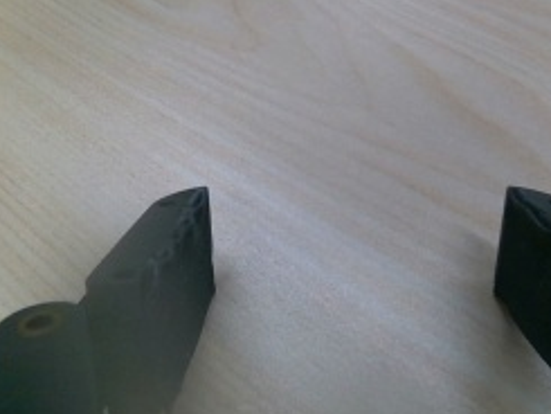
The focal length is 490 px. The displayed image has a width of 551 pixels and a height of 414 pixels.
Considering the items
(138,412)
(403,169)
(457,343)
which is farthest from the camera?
(403,169)

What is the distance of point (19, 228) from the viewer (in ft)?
0.390

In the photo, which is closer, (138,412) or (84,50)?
(138,412)

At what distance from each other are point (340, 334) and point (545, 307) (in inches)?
1.60

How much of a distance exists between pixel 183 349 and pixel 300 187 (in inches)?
2.01

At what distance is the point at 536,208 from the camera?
76 millimetres

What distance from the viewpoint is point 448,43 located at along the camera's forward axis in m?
0.138

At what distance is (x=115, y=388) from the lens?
0.226ft

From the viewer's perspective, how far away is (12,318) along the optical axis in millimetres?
66

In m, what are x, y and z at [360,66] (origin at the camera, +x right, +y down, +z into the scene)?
(0.024, -0.040, 0.136)

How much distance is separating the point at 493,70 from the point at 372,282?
0.073 meters

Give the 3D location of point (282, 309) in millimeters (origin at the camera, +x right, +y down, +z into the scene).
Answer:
(2, 22, 104)

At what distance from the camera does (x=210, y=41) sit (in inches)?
5.70

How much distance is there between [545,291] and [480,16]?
0.101 metres

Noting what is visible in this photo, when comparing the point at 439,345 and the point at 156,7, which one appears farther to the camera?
the point at 156,7

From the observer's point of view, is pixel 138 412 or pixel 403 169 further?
pixel 403 169

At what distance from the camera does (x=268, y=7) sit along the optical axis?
15.0 centimetres

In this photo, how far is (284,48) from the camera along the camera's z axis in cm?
14.1

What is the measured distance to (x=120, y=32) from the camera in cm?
14.9

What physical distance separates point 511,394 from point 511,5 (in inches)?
4.53

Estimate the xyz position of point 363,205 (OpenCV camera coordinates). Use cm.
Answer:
(2.1, 0.0, 11.4)

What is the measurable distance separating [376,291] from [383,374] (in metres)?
0.017

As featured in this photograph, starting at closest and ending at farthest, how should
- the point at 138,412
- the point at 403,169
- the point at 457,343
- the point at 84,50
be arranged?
the point at 138,412
the point at 457,343
the point at 403,169
the point at 84,50
